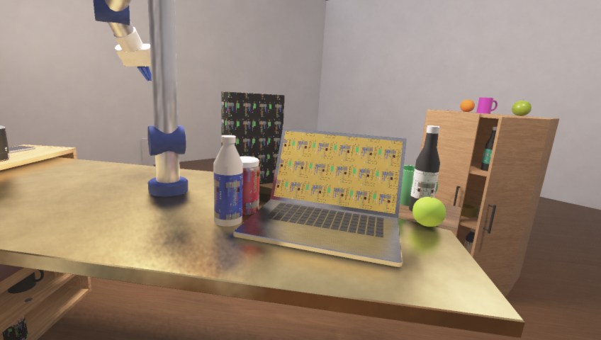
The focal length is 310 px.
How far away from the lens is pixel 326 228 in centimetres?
67.1

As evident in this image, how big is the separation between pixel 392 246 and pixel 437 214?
0.18 m

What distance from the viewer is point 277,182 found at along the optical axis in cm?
84.0

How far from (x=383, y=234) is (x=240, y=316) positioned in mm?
930

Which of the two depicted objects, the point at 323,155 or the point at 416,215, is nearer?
the point at 416,215

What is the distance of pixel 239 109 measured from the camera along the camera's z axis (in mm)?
907

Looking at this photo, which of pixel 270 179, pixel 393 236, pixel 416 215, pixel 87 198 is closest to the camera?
pixel 393 236

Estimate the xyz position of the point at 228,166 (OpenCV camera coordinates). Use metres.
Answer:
(-0.151, -0.008, 0.648)

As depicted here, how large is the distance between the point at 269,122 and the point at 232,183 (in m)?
0.36

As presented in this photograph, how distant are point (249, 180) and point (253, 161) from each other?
0.05 m

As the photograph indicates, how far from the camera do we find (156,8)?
0.73 meters

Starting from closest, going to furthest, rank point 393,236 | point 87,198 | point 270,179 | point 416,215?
1. point 393,236
2. point 416,215
3. point 87,198
4. point 270,179

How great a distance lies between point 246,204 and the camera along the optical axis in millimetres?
735

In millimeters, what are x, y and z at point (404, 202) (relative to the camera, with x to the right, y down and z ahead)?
(297, 92, 884)

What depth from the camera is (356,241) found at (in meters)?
0.62

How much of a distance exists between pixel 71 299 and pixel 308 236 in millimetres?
1309

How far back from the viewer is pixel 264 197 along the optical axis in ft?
2.90

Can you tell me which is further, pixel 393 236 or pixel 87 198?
pixel 87 198

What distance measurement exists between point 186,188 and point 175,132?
16.1cm

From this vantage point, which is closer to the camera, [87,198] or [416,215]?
[416,215]

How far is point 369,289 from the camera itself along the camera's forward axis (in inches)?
19.10

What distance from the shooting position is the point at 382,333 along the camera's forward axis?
1273 mm

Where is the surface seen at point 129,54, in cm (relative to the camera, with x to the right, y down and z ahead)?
(-55.6, -37.4, 100.4)
